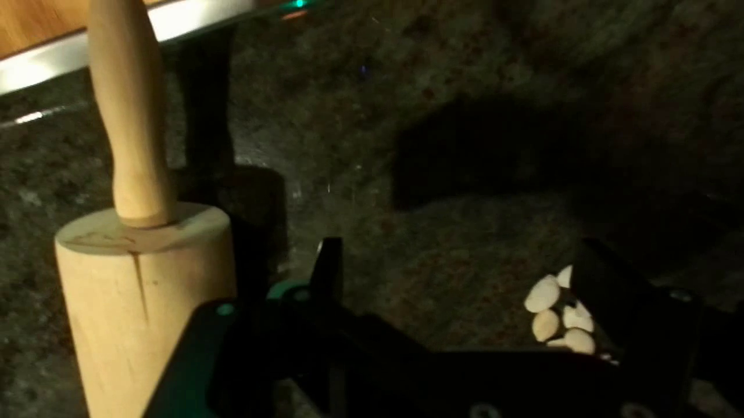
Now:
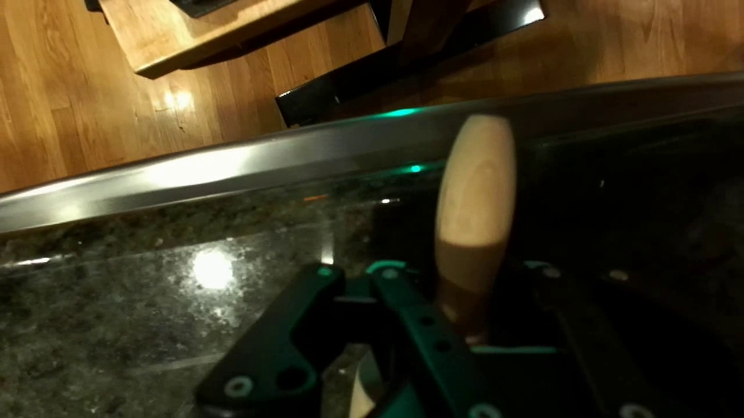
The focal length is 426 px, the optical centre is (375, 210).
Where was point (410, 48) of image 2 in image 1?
out of view
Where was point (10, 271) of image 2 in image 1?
out of view
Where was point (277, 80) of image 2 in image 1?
out of view
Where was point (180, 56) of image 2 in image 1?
out of view
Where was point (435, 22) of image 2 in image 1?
out of view
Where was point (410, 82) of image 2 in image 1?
out of view
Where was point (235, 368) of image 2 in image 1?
on the gripper
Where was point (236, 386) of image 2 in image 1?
on the gripper
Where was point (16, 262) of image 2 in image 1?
out of view
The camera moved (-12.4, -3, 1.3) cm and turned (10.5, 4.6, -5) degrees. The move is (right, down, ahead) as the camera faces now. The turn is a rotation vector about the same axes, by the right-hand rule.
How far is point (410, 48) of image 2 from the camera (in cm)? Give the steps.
In image 1: out of view, so can't triangulate
Depth ~ 73.0 cm
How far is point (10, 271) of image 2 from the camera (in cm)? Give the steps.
In image 1: out of view, so can't triangulate
Depth ~ 18.1 cm
